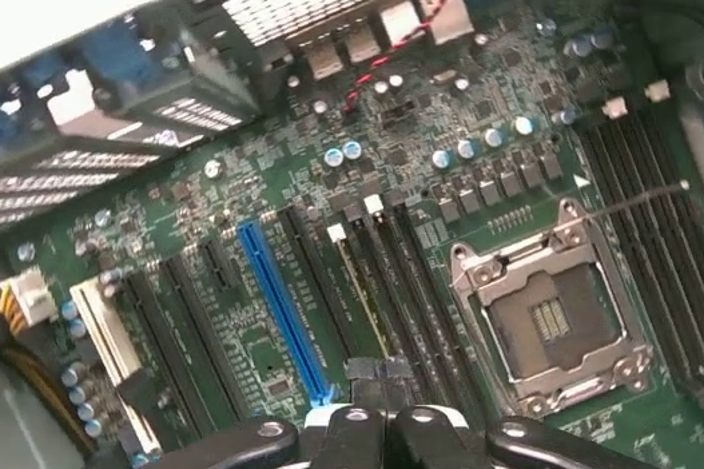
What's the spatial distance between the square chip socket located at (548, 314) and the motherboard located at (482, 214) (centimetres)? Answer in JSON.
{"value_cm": 5.9}
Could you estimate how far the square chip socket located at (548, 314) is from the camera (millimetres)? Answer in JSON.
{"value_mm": 254}
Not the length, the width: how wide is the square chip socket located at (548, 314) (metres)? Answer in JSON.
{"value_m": 0.078}
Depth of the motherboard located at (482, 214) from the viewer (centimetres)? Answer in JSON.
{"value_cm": 25.2}
